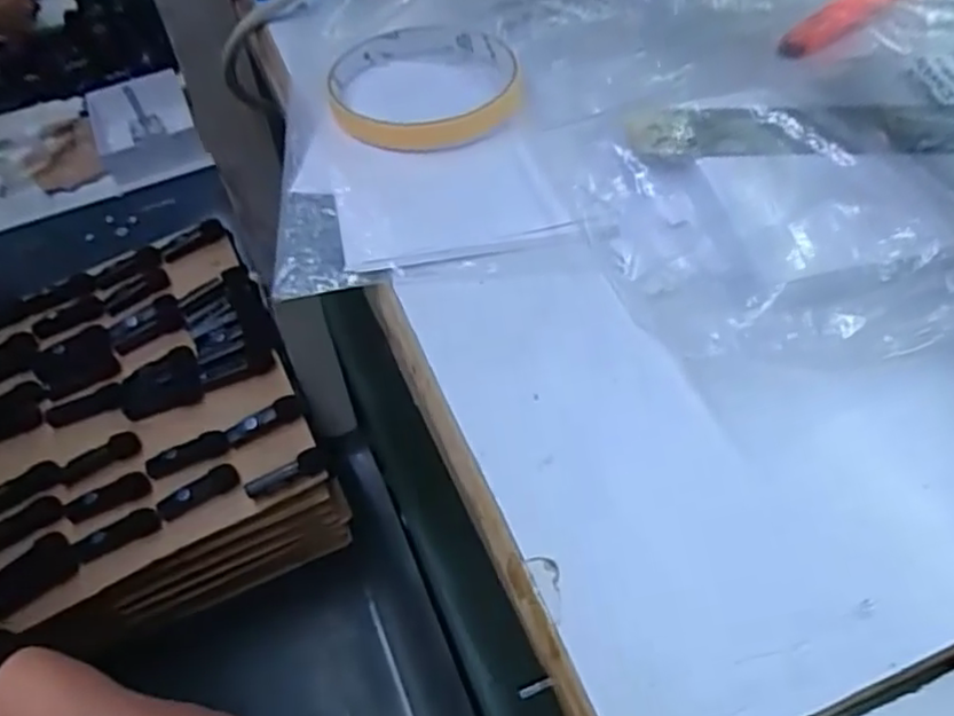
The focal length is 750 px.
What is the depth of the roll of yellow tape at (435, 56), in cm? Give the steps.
Edge pixels: (328, 97), (521, 83)
True size ≈ 8.3 cm
Apparent size = √((521 − 328)² + (97 − 83)²) = 194 px
Distance = focal length × true size / apparent size = 750 × 8.3 / 194 = 32.1 cm
